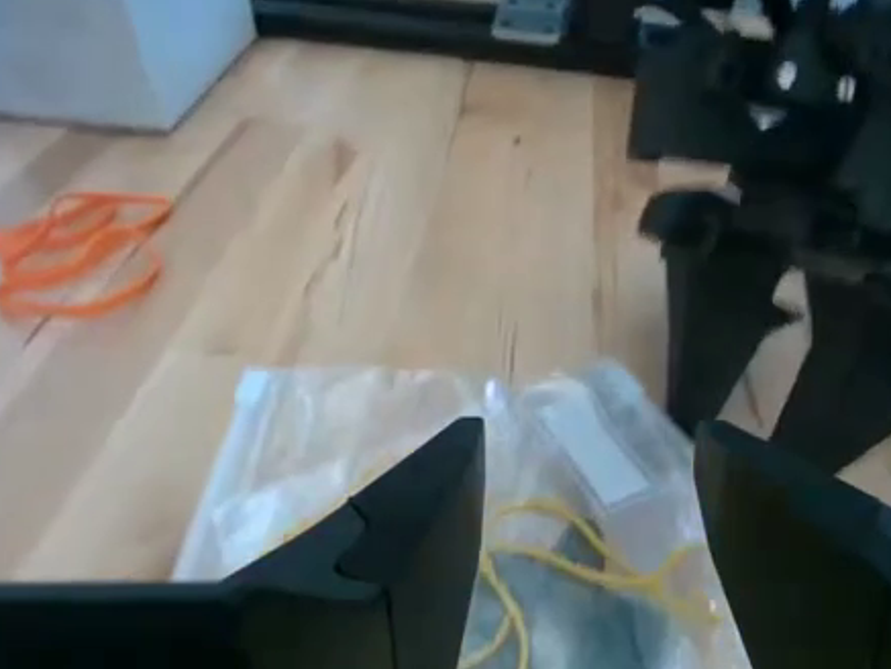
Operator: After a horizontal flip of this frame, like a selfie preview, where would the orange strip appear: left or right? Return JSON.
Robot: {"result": "right"}
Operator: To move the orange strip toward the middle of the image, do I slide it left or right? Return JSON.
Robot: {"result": "right"}
